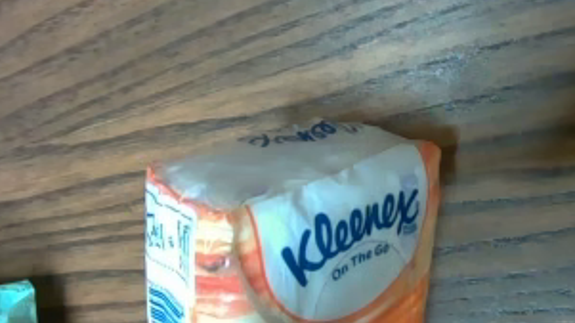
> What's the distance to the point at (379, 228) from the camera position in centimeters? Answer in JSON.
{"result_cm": 10.6}
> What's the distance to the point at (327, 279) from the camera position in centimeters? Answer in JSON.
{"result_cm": 9.7}
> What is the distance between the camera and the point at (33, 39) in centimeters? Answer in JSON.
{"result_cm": 15.7}
